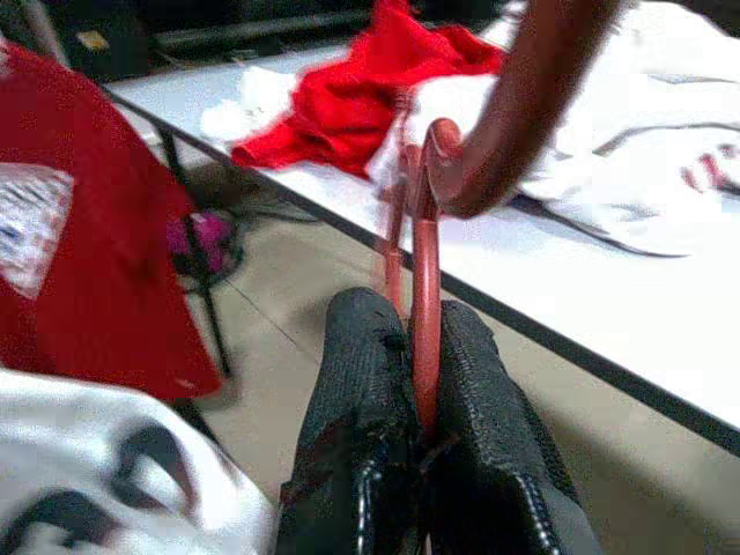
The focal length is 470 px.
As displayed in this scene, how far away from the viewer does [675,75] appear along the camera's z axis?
1.290 feet

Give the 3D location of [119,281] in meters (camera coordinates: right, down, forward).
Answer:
(-0.357, 0.014, 0.663)

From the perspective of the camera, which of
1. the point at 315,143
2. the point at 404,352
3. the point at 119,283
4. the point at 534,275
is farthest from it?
the point at 119,283

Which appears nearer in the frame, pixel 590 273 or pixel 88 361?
pixel 590 273

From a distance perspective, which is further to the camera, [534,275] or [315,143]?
[315,143]

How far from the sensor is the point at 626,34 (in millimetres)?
447

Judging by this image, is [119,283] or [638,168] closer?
[638,168]

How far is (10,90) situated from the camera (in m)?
0.527

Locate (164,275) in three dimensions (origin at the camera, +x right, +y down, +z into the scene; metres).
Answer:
(-0.321, 0.006, 0.730)

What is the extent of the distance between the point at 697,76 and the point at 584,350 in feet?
0.927

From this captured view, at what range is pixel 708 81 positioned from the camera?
1.287ft

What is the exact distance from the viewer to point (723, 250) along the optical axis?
1.187ft

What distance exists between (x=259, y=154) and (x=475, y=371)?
43.9 centimetres

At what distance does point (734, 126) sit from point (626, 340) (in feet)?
0.798

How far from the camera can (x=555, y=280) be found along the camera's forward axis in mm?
330

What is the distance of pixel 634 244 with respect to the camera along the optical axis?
1.167 ft

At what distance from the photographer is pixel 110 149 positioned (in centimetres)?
58.2

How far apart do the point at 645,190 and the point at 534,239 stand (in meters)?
0.087

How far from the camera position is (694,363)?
0.270 meters

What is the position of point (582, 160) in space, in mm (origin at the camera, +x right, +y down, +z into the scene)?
(164, -86, 357)

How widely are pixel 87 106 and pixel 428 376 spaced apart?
62.0 centimetres

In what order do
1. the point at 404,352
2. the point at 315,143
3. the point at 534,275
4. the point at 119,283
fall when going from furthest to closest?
the point at 119,283 > the point at 315,143 > the point at 534,275 > the point at 404,352
